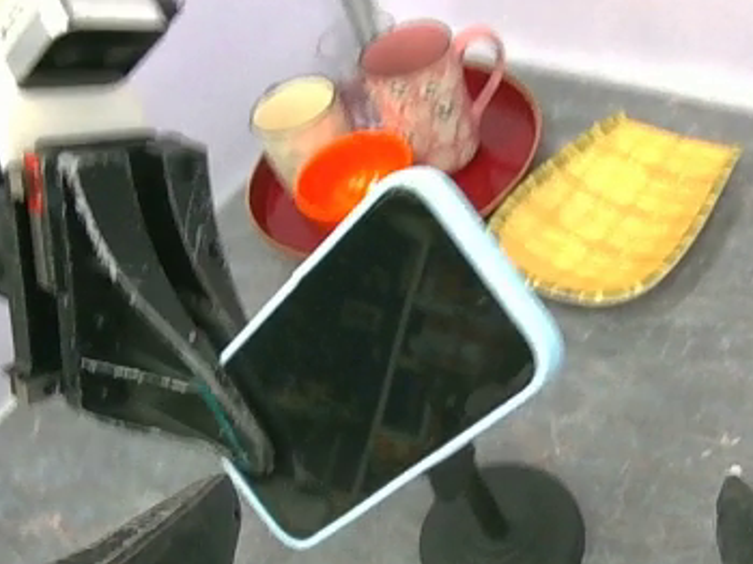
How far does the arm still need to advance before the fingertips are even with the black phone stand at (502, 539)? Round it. 20 cm.
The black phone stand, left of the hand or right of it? Right.
